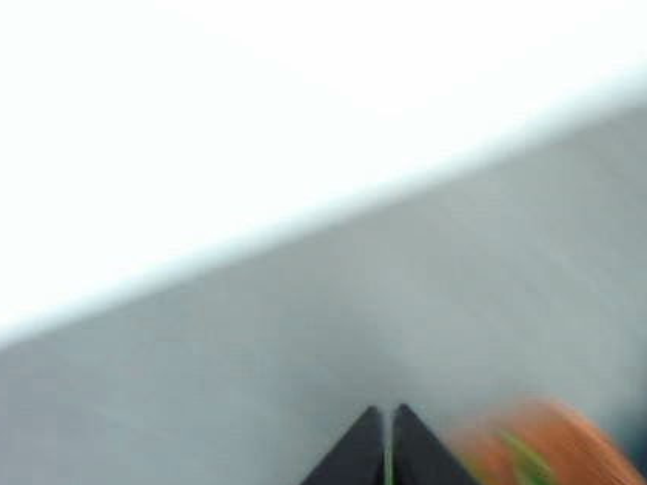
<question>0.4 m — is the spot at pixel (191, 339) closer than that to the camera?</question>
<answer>Nope</answer>
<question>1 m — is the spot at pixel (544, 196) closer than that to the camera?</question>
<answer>Yep</answer>
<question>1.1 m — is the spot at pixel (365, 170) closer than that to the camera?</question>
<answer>Yep</answer>
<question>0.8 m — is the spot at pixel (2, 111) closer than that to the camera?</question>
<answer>Yep</answer>
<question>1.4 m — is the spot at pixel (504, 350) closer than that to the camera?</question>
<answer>Yep</answer>
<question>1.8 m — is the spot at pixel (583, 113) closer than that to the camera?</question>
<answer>Yep</answer>
